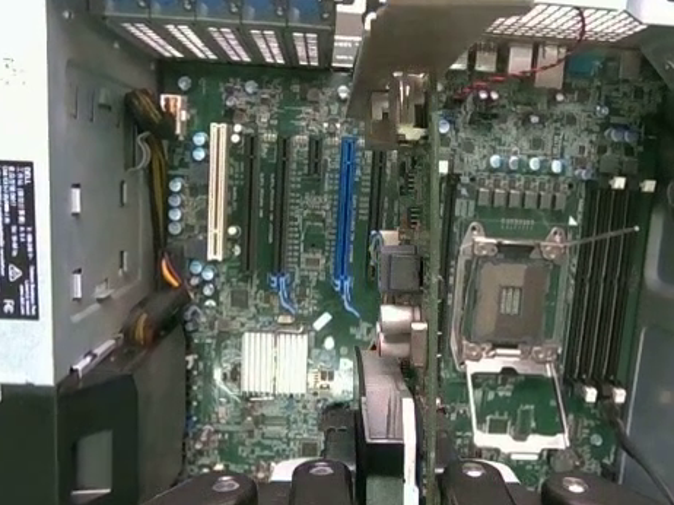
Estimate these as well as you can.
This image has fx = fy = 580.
### depth from camera for point (232, 37)
(Unit: inches)
11.3

### Quick sanity check: point (181, 406) more than 30 inches out from the camera? True or false?
false

### Tell me how far into the scene point (108, 44) sits, measured from the camera. (Unit: inches)
11.2

### What distance is there between point (76, 298) and point (495, 148) in inches?
10.4

### Checking: how far is point (458, 197) from my camera right now in inches?
14.9

